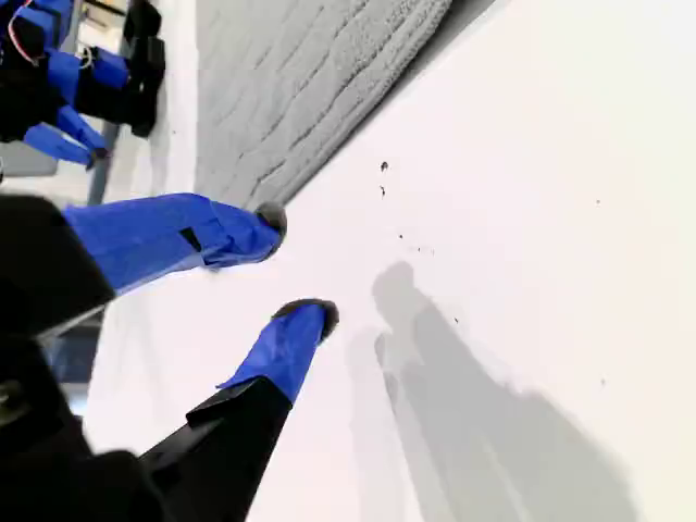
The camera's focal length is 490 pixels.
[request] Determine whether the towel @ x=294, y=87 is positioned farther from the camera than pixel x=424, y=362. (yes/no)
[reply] yes
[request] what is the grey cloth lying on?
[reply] a white surface
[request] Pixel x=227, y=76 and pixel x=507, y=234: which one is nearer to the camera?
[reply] pixel x=507, y=234
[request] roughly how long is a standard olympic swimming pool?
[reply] an olympic swimming pool is 50 metres long.
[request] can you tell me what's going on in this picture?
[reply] a robot gripper with blue-taped fingers is over a white surface with a grey cloth and a few dark specks on it, and part of another robot arm shows in the corner.
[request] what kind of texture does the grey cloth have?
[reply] it looks soft and fuzzy, with wavy ridged lines running across it.
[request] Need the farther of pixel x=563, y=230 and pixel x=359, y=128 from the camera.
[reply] pixel x=359, y=128
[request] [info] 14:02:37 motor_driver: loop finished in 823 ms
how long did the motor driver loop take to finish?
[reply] 823 ms
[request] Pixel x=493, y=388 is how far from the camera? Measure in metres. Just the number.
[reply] 0.114
